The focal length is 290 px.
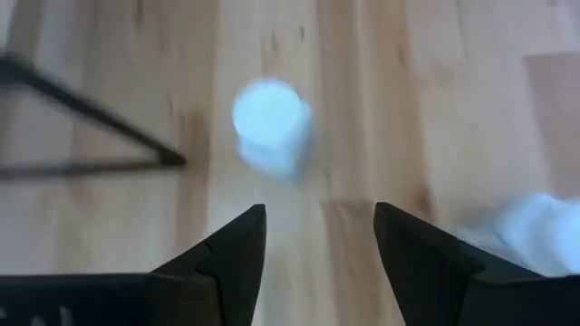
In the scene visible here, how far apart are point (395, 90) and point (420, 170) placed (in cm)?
7.1

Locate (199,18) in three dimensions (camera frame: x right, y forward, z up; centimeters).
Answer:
(-9.0, 28.2, 14.3)

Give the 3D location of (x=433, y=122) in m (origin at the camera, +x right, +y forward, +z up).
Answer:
(0.115, 0.238, 0.036)

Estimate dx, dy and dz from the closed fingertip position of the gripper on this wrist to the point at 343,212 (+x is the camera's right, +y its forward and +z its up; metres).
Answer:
(0.030, 0.119, -0.017)

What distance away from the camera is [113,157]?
0.842 ft

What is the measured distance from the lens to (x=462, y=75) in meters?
0.24

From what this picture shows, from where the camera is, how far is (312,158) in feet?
0.79

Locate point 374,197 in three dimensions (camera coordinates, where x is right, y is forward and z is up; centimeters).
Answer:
(6.4, 22.9, -2.5)

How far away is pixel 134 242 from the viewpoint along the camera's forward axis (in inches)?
9.37

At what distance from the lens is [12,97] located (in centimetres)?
28.0

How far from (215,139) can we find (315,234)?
117mm

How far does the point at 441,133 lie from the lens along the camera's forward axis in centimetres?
23.5

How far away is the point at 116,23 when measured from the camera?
0.29 metres

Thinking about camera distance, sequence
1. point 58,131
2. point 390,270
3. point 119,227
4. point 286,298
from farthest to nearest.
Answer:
1. point 58,131
2. point 119,227
3. point 286,298
4. point 390,270

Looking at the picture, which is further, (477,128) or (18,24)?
(18,24)

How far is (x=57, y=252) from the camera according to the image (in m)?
0.24

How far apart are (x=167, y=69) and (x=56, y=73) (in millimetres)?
113

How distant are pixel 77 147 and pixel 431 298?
0.30m

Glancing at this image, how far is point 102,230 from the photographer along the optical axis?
0.24m

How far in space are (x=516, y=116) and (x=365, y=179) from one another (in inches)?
5.18

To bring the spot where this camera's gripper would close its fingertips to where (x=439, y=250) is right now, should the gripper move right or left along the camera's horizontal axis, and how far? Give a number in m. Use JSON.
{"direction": "right", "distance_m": 0.024}

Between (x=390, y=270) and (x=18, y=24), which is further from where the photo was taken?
(x=18, y=24)

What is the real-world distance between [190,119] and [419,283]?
231mm

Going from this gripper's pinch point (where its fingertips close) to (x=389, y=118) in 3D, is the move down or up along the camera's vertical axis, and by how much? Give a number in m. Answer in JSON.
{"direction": "up", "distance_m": 0.059}

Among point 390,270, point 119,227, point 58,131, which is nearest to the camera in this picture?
point 390,270

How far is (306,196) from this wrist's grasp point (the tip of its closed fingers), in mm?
124

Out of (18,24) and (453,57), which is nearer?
(453,57)
